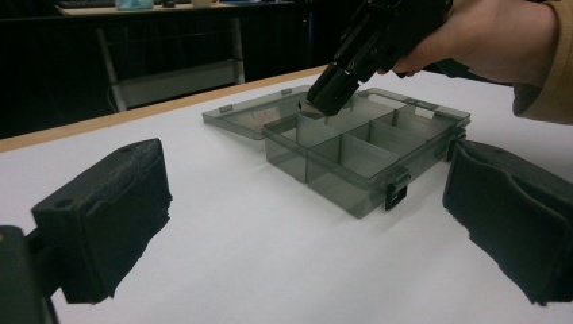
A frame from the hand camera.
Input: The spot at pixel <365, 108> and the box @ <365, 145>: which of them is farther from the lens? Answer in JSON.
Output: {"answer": "spot at pixel <365, 108>"}
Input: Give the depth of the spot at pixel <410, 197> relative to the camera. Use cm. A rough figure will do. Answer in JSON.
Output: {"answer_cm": 26}
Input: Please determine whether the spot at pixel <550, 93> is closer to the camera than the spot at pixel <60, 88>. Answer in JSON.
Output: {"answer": true}
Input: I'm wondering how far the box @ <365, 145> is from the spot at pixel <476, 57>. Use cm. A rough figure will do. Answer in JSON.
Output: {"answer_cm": 11}
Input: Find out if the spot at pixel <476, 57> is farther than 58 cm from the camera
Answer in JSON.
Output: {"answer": false}
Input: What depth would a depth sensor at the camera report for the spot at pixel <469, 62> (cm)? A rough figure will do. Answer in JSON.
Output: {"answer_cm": 24}
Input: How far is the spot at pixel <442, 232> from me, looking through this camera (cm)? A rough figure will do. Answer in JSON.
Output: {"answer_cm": 23}
